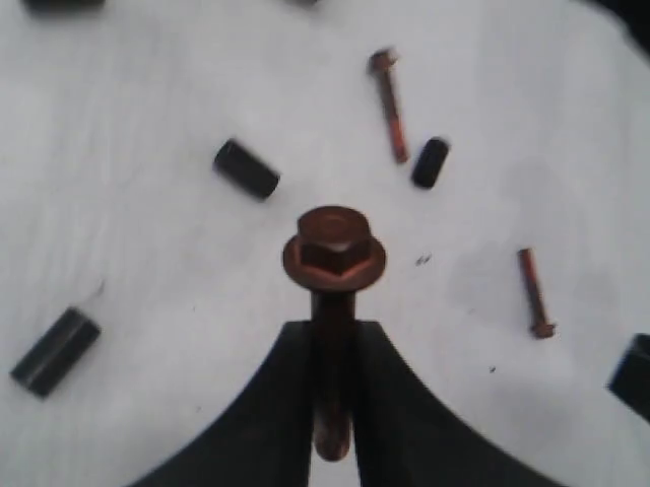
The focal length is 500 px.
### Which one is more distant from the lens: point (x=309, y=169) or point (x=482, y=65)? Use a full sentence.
Between point (x=309, y=169) and point (x=482, y=65), the object deeper in the scene is point (x=482, y=65).

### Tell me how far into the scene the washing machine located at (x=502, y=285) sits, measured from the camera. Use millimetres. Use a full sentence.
I don't see a washing machine.

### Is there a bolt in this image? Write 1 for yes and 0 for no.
1

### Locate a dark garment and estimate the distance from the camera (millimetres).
I'd need a view that shows the dark garment, and this one doesn't.

